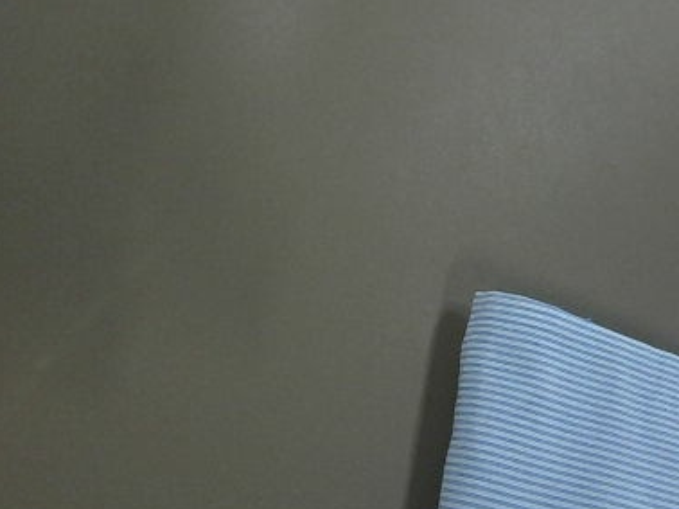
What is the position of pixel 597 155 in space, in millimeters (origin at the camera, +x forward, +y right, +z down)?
(322, 102, -39)

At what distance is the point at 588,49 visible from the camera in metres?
0.333

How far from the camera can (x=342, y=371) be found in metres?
0.266

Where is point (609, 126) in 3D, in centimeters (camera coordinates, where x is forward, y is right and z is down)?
(32.7, 10.9, -5.1)

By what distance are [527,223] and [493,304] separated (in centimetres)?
3.8

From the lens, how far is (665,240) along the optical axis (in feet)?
1.063

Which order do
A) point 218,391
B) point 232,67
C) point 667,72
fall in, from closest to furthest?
point 218,391
point 232,67
point 667,72

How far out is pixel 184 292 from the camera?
0.838 ft

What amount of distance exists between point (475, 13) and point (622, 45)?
0.071 m

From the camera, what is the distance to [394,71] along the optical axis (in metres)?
0.298

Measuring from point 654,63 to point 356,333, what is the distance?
18.4 cm

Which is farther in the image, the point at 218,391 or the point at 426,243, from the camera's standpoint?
the point at 426,243

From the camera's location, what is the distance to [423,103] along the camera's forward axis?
0.299 metres

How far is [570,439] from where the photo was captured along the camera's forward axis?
0.285m

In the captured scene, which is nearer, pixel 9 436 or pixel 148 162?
pixel 9 436

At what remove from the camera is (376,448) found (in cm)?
26.5

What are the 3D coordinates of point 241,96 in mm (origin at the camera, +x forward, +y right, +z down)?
(275, -32, -52)

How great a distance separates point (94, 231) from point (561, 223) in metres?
0.165

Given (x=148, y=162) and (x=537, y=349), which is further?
(x=537, y=349)

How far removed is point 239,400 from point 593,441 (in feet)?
0.406

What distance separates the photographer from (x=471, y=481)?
0.881 feet

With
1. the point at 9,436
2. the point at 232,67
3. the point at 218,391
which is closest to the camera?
the point at 9,436

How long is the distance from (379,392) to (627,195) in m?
0.133
